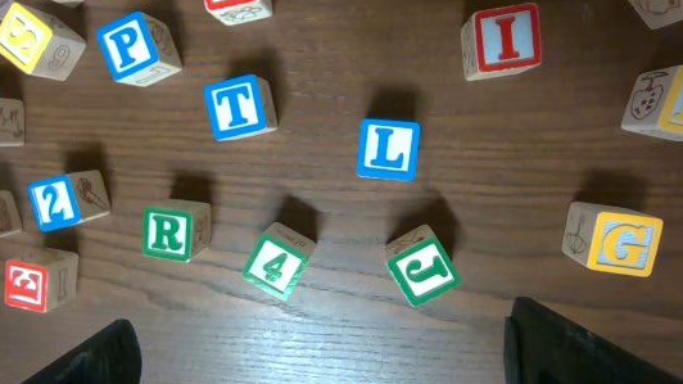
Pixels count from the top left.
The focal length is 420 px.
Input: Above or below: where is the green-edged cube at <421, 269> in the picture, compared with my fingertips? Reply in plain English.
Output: The green-edged cube at <421, 269> appears above the fingertips in the picture.
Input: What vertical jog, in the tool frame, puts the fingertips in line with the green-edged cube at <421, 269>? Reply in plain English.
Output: It's 0.058 metres down in the gripper's frame.
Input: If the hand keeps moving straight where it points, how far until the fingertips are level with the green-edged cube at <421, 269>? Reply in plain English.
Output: It's 0.113 metres.
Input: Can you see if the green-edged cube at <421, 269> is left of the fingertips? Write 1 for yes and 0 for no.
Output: 0
